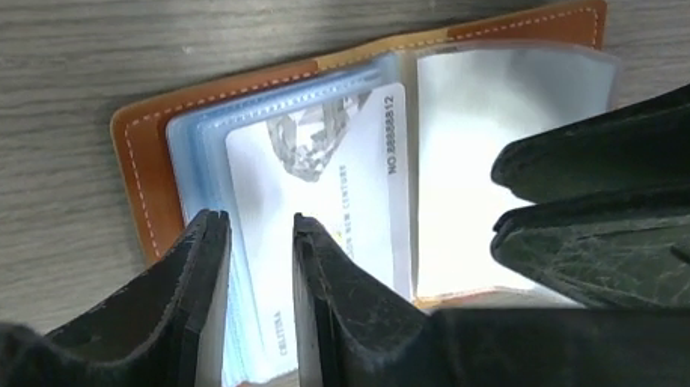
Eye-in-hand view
Q: Must the brown card holder at (573, 23) go left or right to be in the horizontal centre of the picture?
A: left
Q: Relative position in the image: is the white card at (327, 160) right or left of the brown card holder at (573, 23)?
A: left
Q: is the brown card holder at (573, 23) down or up from the white card at (327, 160) in the photo? one word answer
A: up
